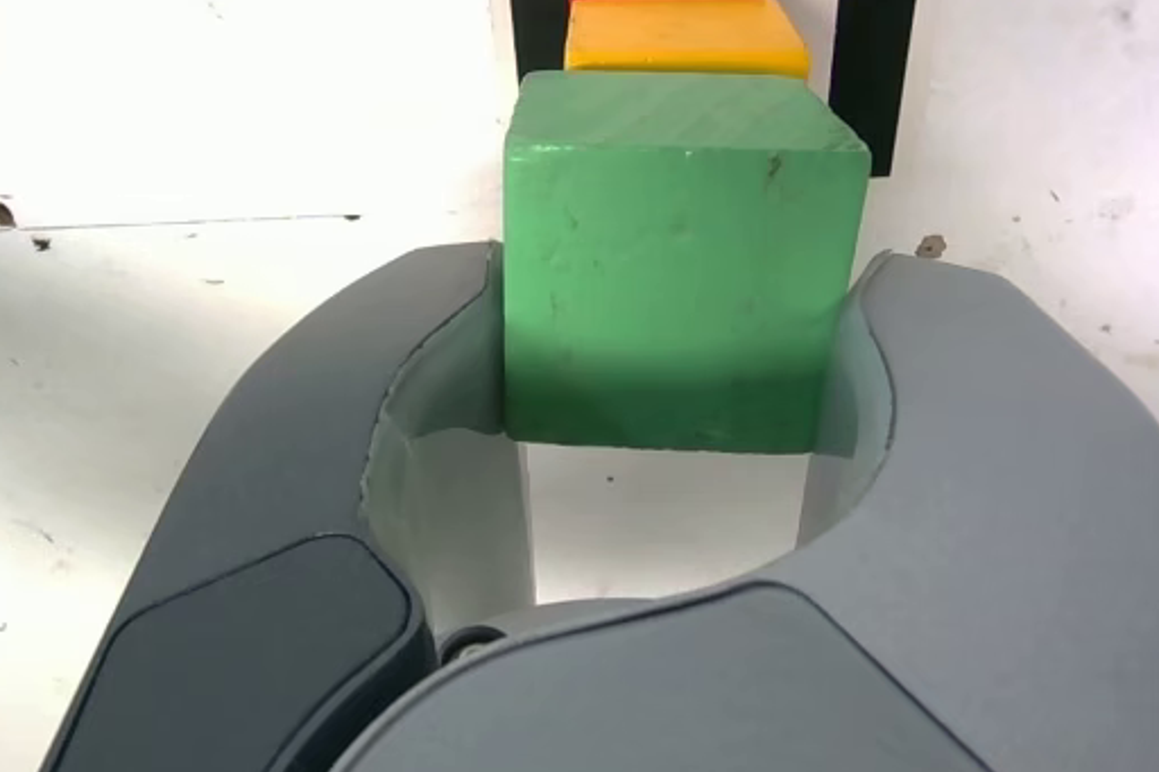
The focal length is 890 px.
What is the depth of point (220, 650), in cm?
6.7
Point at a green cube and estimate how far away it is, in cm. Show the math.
Position in the image: (680, 254)
Opposite edges: (502, 253), (851, 268)
Size in pixels = √((851 − 502)² + (268 − 253)²) = 349 px
Real size ≈ 3.9 cm
Distance from the camera = focal length × real size / size in pixels = 890 × 3.9 / 349 = 9.9 cm
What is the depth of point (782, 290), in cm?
9.9
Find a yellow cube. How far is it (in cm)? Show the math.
Position in the image: (684, 35)
Opposite edges: (571, 29), (800, 38)
Size in pixels = √((800 − 571)² + (38 − 29)²) = 229 px
Real size ≈ 3.8 cm
Distance from the camera = focal length × real size / size in pixels = 890 × 3.8 / 229 = 14.8 cm
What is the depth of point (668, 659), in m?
0.058
